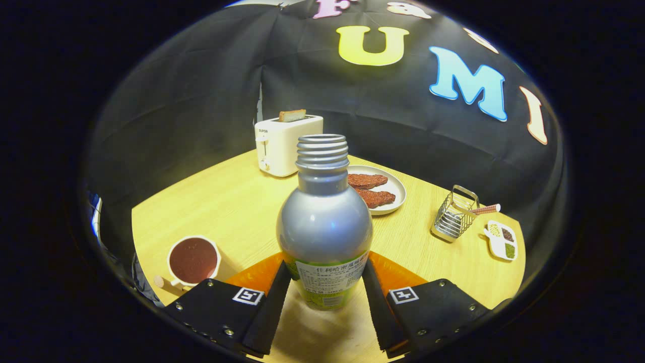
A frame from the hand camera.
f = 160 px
Prompt: Please identify which of pixel (286, 114) and pixel (252, 101) is nearest the camera. Answer in a sentence.
Response: Of pixel (286, 114) and pixel (252, 101), the shallower in depth is pixel (286, 114).

Prompt: What is the depth value of pixel (443, 230)? Answer in a sentence.
Response: Relative to the camera, pixel (443, 230) sits at a depth of 26.4 centimetres.

Prompt: Is pixel (261, 157) nearer than 100 centimetres to the camera or not? (Y/N)
Response: Y

Prompt: Distance of pixel (407, 193) from the lens? Answer in a sentence.
Response: Pixel (407, 193) has a depth from the camera of 40.9 centimetres.

